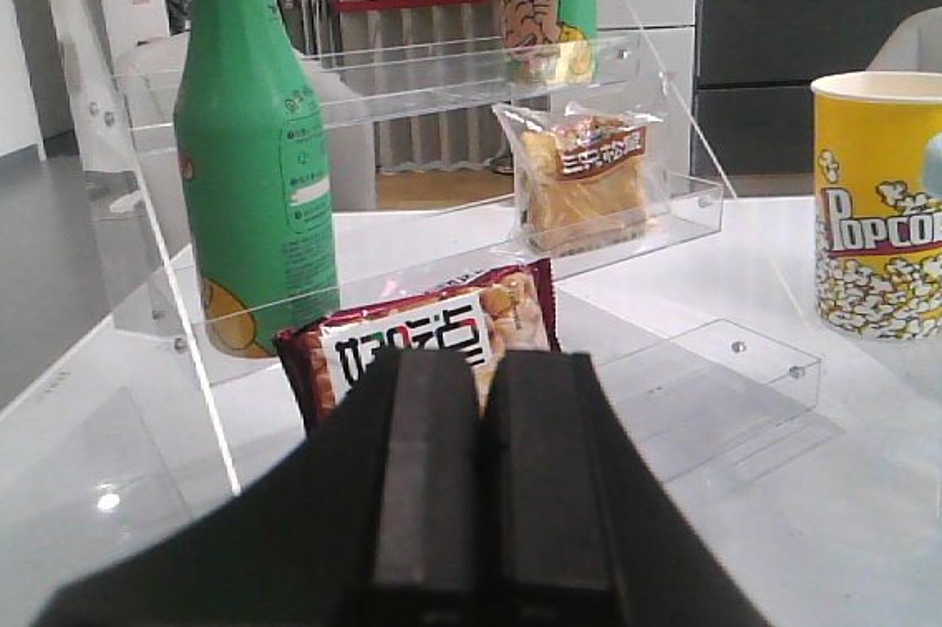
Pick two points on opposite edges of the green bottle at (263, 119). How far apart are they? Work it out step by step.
Actual size ≈ 6.2 cm
Edge pixels: (177, 132), (319, 112)
Size in pixels = sqrt((319 - 177)^2 + (132 - 112)^2) = 143 px
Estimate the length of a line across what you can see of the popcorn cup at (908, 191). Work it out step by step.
Actual size ≈ 19.4 cm
Edge pixels: (908, 73), (908, 339)
Size in pixels = 339 - 73 = 266 px
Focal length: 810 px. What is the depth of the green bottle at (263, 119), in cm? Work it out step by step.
Depth = focal length * actual size / size in pixels = 810 * 6.2 / 143 = 35.1 cm
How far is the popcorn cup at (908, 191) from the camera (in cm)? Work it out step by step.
Depth = focal length * actual size / size in pixels = 810 * 19.4 / 266 = 59.1 cm
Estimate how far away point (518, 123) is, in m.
0.477
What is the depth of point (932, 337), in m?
0.586
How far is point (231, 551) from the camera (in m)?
0.068
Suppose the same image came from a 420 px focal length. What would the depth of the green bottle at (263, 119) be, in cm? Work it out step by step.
Depth = focal length * actual size / size in pixels = 420 * 6.2 / 143 = 18.2 cm
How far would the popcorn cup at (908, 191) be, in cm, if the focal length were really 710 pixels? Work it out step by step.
Depth = focal length * actual size / size in pixels = 710 * 19.4 / 266 = 51.8 cm
